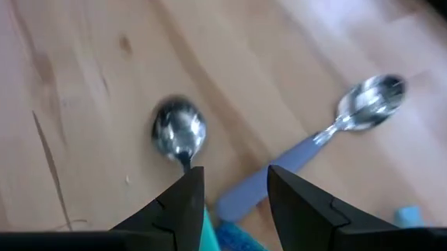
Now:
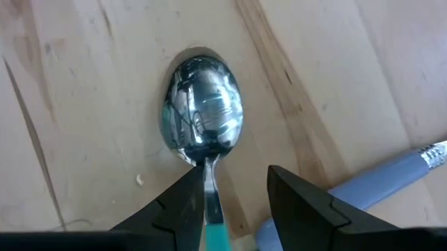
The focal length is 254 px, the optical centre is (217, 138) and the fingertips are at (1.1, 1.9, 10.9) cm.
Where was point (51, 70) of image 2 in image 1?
[66, 116]
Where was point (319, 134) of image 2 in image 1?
[250, 135]
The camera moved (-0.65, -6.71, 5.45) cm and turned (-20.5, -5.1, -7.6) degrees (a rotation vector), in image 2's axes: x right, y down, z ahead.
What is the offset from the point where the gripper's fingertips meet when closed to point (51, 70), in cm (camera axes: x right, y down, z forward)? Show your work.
In image 1: (66, 116)
Lens distortion: small
Corrected for the turn = (66, 116) rotated by (20.5, 5.1, 7.6) degrees = (91, 0)
Disparity in y = 0 - 70 = -70 px
Pixels from centre = 0 - 138 = -138 px
Depth = (focal length × move down - pixels from centre × move ahead) / disparity = (254 × (-6.71) - (-138) × 5.45) / (-70) = (-1704.34 - (-752.1)) / (-70) = -952.24 / (-70) = 13.6 cm
Right of the camera = (x - centre x) × depth / focal length = (51 - 217) × 13.6 / 254 = -8.9 cm
Down from the camera = (y - centre y) × depth / focal length = (70 - 138) × 13.6 / 254 = -3.6 cm
From the fingertips = (right, down, depth) - fingertips = (-8.9, -3.6, 13.6) - (1.1, 1.9, 10.9) = (-10.0, -5.5, 2.7) cm
Between the fingers? no
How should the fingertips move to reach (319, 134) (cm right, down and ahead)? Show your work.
In image 1: (250, 135)
Lens distortion: small
Corrected for the turn = (250, 135) rotated by (20.5, 5.1, 7.6) degrees = (283, 46)
Disparity in y = 46 - 134 = -88 px
Pixels from centre = 46 - 138 = -92 px
Depth = (focal length × move down - pixels from centre × move ahead) / disparity = (254 × (-6.71) - (-92) × 5.45) / (-88) = (-1704.34 - (-501.4)) / (-88) = -1202.94 / (-88) = 13.7 cm
Right of the camera = (x - centre x) × depth / focal length = (319 - 217) × 13.7 / 254 = 5.5 cm
Down from the camera = (y - centre y) × depth / focal length = (134 - 138) × 13.7 / 254 = -0.2 cm
From the fingertips = (right, down, depth) - fingertips = (5.5, -0.2, 13.7) - (1.1, 1.9, 10.9) = (4.4, -2.1, 2.8) cm
Between the fingers? no
